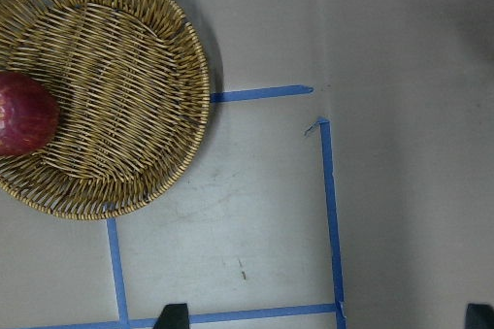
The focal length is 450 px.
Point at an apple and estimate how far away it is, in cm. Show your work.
Pixel: (13, 113)
Edges: (13, 72), (13, 154)
Span in pixels = 154 − 72 = 82 px
Physical span ≈ 7.5 cm
Depth = focal length × physical span / span in pixels = 450 × 7.5 / 82 = 41.2 cm
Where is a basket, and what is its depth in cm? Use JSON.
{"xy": [82, 23], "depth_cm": 45.7}
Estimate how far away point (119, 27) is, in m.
0.457
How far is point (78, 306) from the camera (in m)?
0.503
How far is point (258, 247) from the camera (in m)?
0.492
